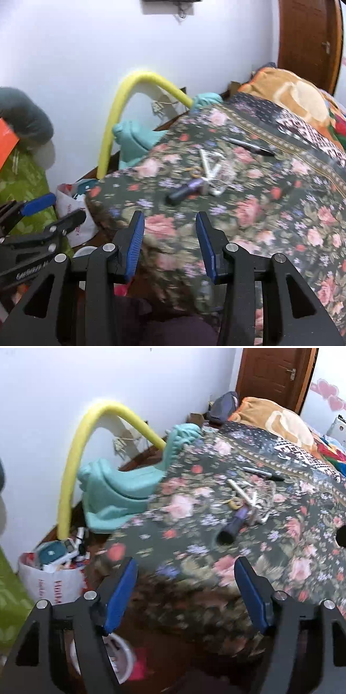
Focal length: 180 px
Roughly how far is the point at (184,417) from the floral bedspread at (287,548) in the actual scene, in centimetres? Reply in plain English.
The point at (184,417) and the floral bedspread at (287,548) are 154.2cm apart.
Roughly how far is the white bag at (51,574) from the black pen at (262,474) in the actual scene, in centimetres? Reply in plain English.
The white bag at (51,574) and the black pen at (262,474) are 69.9cm apart.
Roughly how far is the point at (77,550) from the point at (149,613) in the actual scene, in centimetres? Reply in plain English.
The point at (77,550) and the point at (149,613) are 55.3cm apart.
